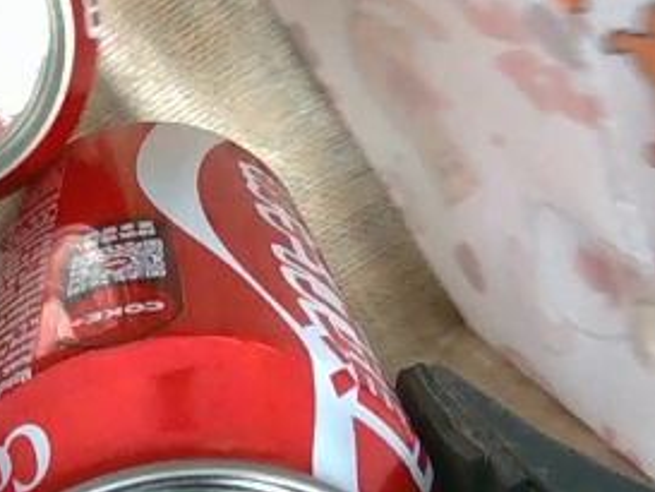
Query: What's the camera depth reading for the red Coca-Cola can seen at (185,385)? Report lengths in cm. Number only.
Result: 10.0
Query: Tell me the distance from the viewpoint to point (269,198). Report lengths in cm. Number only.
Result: 15.7
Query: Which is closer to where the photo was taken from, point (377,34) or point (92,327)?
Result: point (92,327)
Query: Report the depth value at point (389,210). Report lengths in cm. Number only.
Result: 29.8
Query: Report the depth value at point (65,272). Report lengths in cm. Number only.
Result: 12.2
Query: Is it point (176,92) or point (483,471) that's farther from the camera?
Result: point (176,92)
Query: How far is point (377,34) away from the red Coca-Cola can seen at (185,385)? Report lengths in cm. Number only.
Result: 14.3
